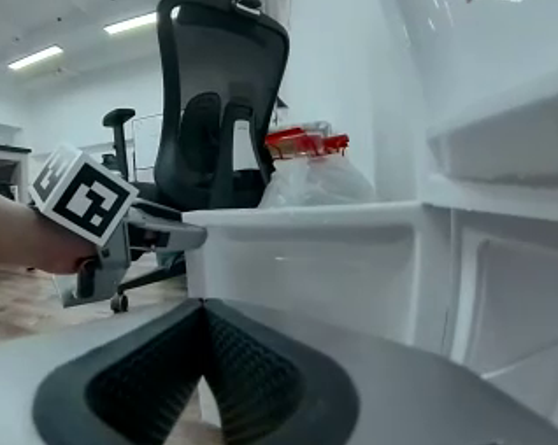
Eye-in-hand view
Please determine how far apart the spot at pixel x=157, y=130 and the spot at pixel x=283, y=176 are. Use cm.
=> 391.9 centimetres.
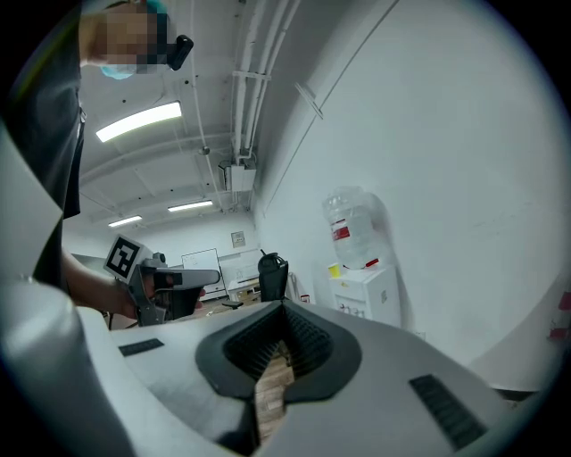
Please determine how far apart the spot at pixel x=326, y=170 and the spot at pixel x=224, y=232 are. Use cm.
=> 407.7 centimetres.
